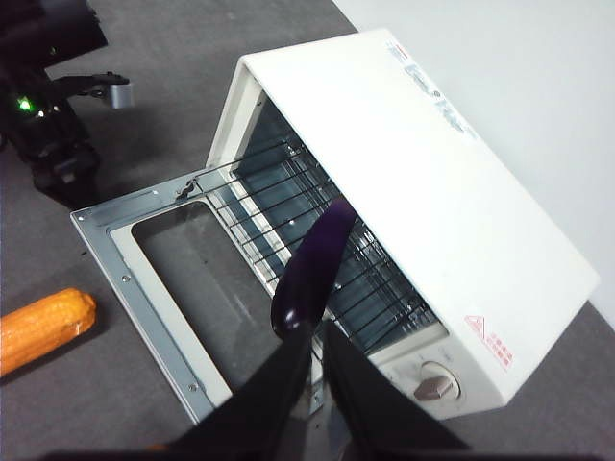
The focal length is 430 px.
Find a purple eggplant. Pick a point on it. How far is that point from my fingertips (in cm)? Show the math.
Where the fingertips would meet: pixel (318, 333), depth ≈ 12.3 cm
Purple eggplant: pixel (304, 307), depth ≈ 30.5 cm
Forward = object depth - fingertip depth = 30.5 - 12.3 = 18.2 cm
Right of the fingertips ≈ -0.9 cm
Down from the fingertips ≈ 2.6 cm
Total distance = √(forward² + right² + down²) = √(18.2² + (-0.9)² + 2.6²) = 18.4 cm
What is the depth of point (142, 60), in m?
0.595
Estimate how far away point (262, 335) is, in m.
0.483
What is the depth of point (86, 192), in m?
0.422
